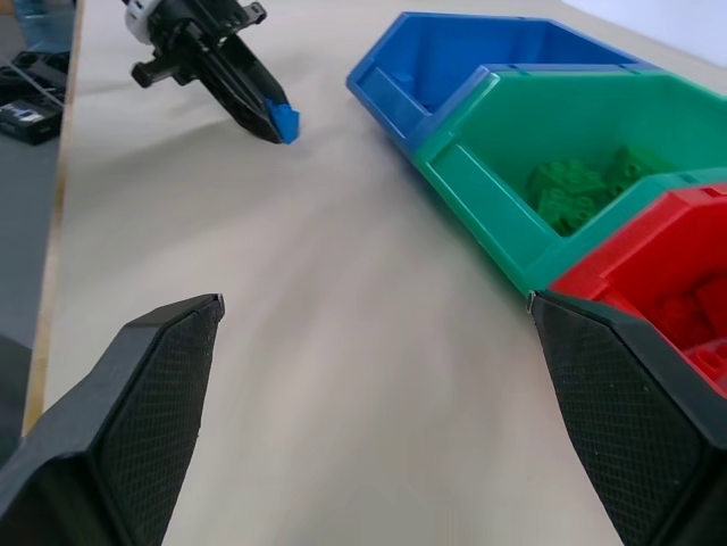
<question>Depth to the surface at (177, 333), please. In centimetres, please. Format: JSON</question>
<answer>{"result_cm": 7.7}</answer>
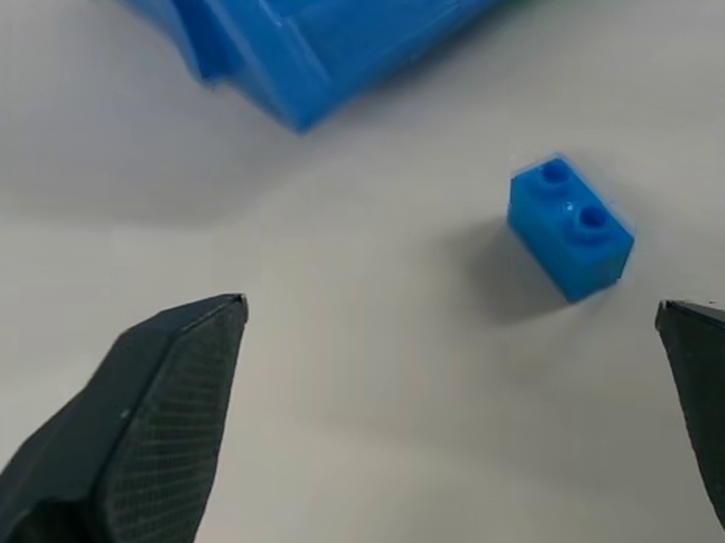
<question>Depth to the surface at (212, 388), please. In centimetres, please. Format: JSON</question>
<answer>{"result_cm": 8.6}</answer>
